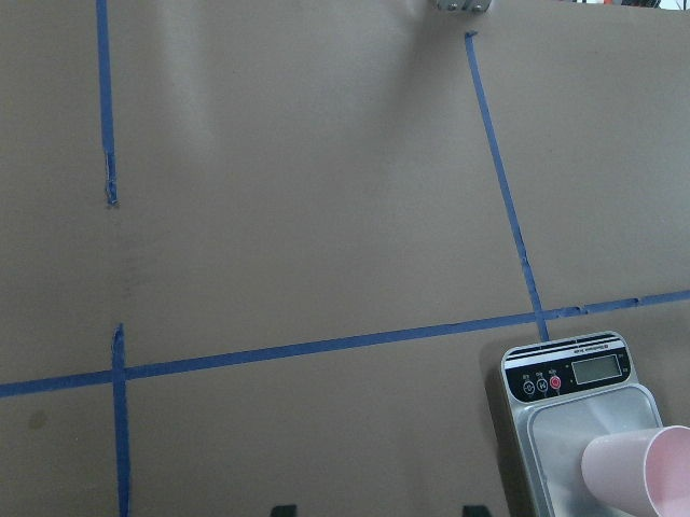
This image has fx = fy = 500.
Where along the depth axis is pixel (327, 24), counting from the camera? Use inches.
About 21.7 inches

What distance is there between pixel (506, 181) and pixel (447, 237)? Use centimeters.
About 10.3 centimeters

